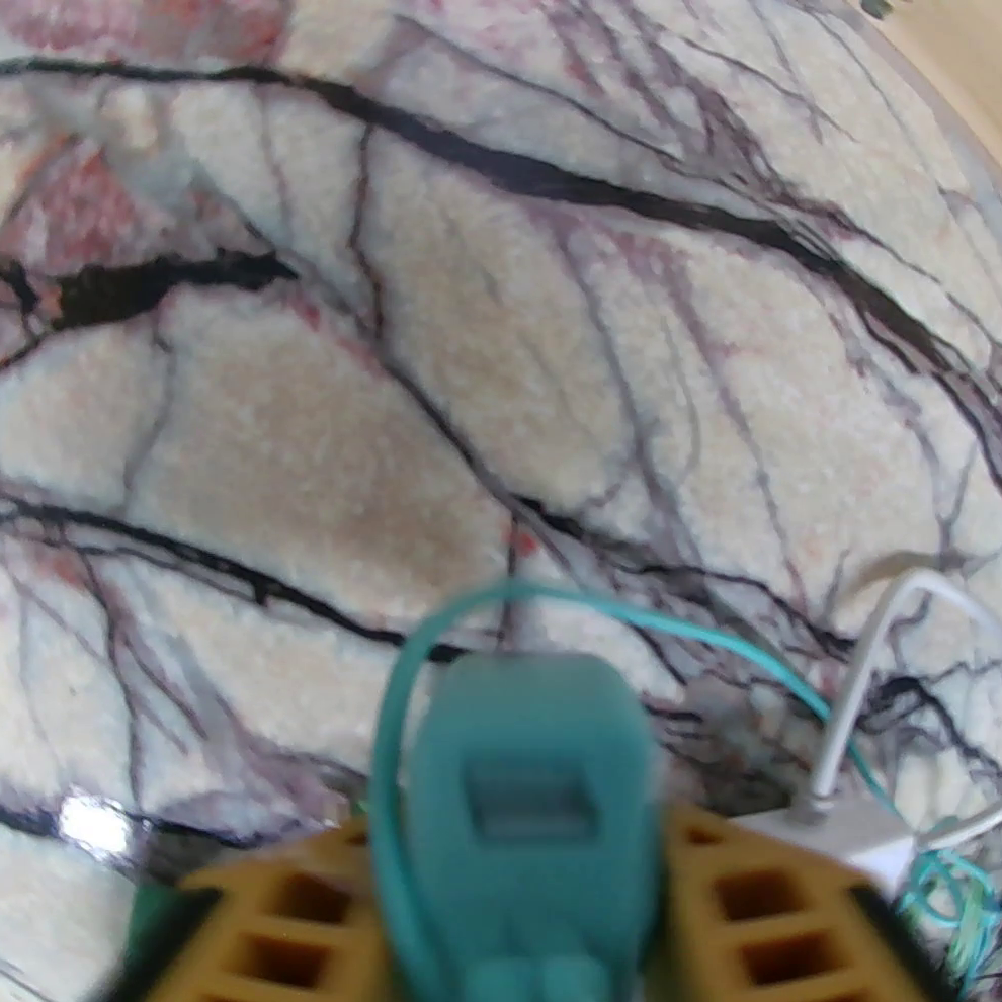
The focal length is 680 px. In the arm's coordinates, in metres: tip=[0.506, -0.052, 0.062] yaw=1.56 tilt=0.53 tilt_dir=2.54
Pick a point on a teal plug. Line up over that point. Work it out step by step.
Teal plug: pixel (530, 750)
Where the gripper would land: (504, 811)
Error right in the picture ≈ -0.006 m (as if seen from straight overhead; perspective puts the point's pixel right of the landing spot)
Error up in the picture ≈ 0.023 m
Picture right, in the arm's axes = (cos(yaw), sin(yaw)) = (cos(1.56), sin(1.56)) = (0.011, 1.000)
Picture up, in the arm's axes = (-sin(yaw), cos(yaw)) = (-1.000, 0.011)
Move = error right · picture right + error up · picture up = -0.006 · (0.011, 1.000) + 0.023 · (-1.000, 0.011) = (-0.023, -0.006) m
Target = tip + move = (0.506, -0.052) + (-0.023, -0.006) = (0.483, -0.058) m
Length of the move = √((-0.023)² + (-0.006)²) = 0.024 m
Lined up before moving (within 0.02 m)? 0.024 ≥ 0.02, so no
